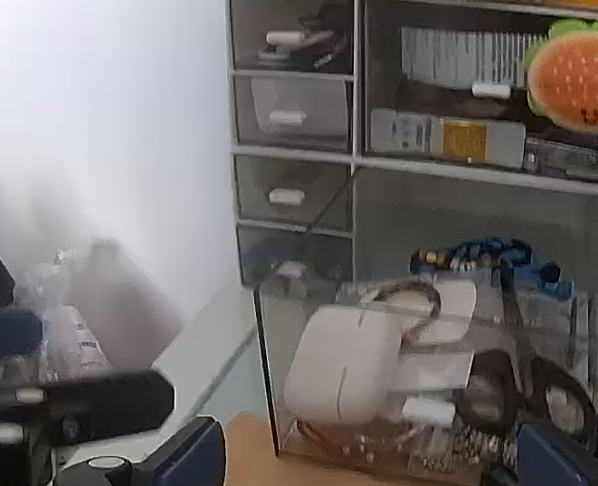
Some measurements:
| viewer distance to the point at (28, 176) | 67.9 centimetres. |
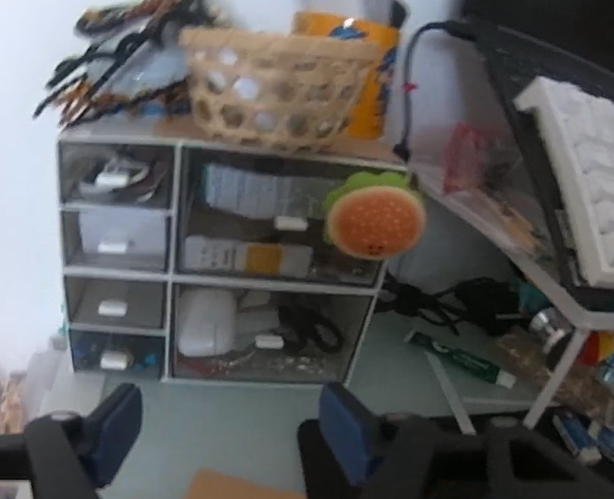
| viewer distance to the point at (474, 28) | 33.5 centimetres. |
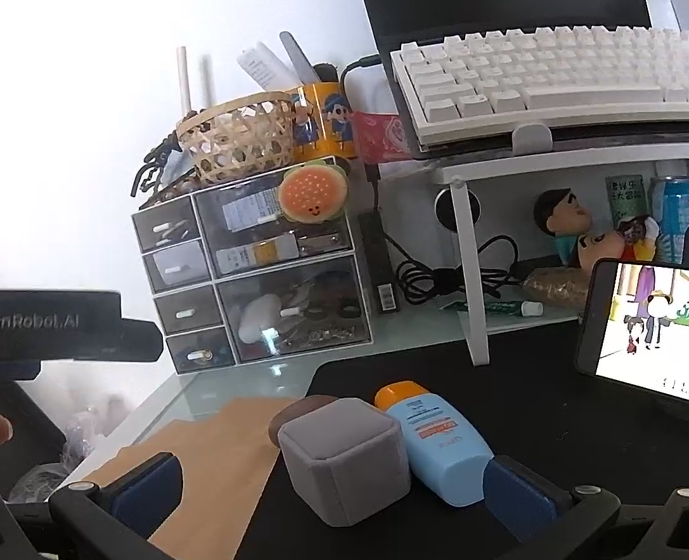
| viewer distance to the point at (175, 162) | 48.4 centimetres. |
